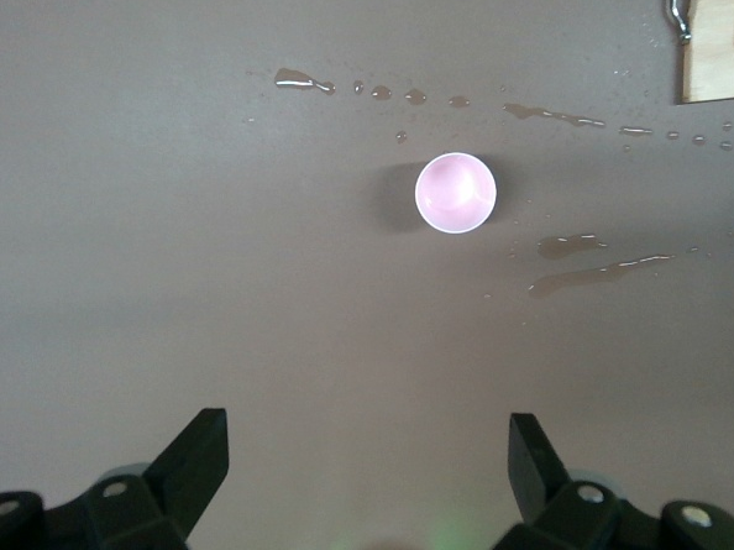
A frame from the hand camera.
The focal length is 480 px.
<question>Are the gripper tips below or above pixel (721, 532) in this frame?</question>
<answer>Above.</answer>
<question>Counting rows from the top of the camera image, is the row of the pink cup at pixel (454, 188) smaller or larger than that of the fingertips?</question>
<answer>Smaller.</answer>
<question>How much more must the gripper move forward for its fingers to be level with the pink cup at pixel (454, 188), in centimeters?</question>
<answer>Roughly 36.1 centimeters.</answer>
